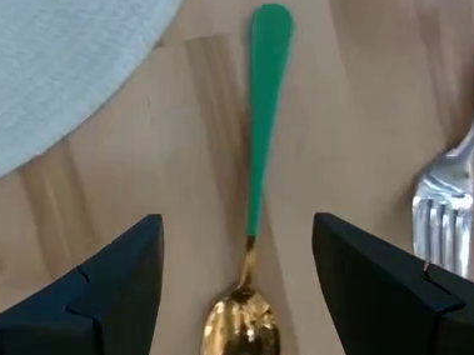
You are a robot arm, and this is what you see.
Question: The fork sideways from the fingers: how far, in centimetres? Round it. Number only. Positive means right.
Answer: 9

Question: How far are the tips of the gripper jaws from the green-handled spoon, in centimetres? Round it. Number only.
Answer: 8

Question: The green handle: how far in front of the fingers, along the direction the hand points, in centimetres? Round it. Number only.
Answer: 8

Question: Where's the green handle relative to the claw, left or right?
Answer: right

Question: In the approach direction, what's the distance between the fingertips and the fork, in centimetres? Round it. Number only.
Answer: 6

